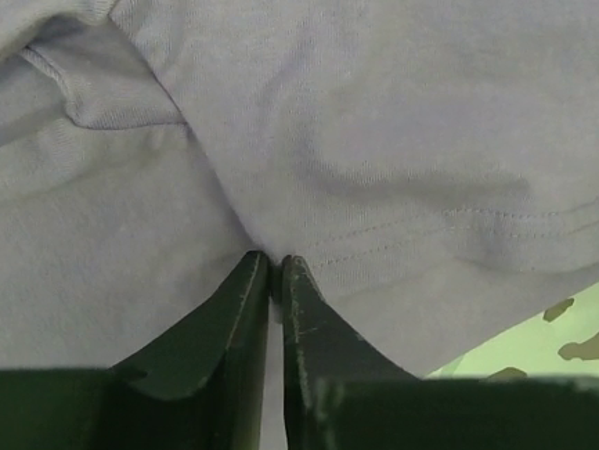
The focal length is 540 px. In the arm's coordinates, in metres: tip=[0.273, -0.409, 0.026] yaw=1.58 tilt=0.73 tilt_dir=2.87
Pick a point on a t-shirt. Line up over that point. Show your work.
T-shirt: pixel (424, 67)
Where the gripper would land: (268, 254)
Offset right in the image ≈ 0.046 m
Offset up in the image ≈ 0.055 m
Image right, in the arm's axes = (cos(yaw), sin(yaw)) = (cos(1.58), sin(1.58)) = (-0.009, 1.000)
Image up, in the arm's axes = (-sin(yaw), cos(yaw)) = (-1.000, -0.009)
Move = offset right × image right + offset up × image up = 0.046 × (-0.009, 1.000) + 0.055 × (-1.000, -0.009) = (-0.055, 0.046) m
Goal = tip + move = (0.273, -0.409) + (-0.055, 0.046) = (0.218, -0.363) m
Distance to move = √((-0.055)² + 0.046²) = 0.072 m
Lined up to begin with (within 0.02 m)? 0.072 ≥ 0.02, so no
